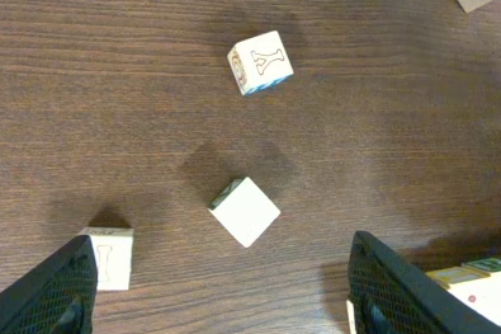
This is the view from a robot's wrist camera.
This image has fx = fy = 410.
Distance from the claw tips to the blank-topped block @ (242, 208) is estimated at 15.3 centimetres.
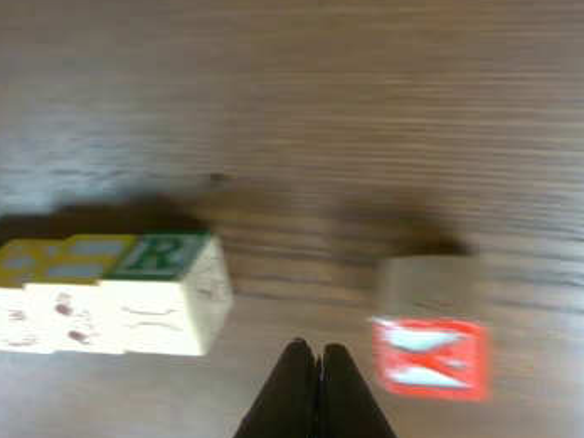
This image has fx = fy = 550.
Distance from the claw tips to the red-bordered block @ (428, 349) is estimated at 7.1 centimetres.
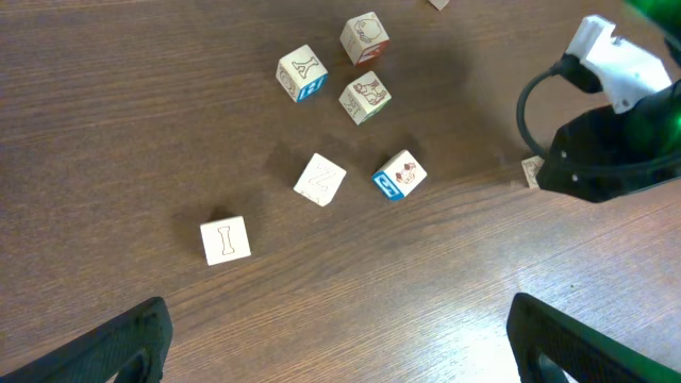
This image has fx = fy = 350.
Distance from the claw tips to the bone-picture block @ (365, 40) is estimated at 27.4 centimetres.
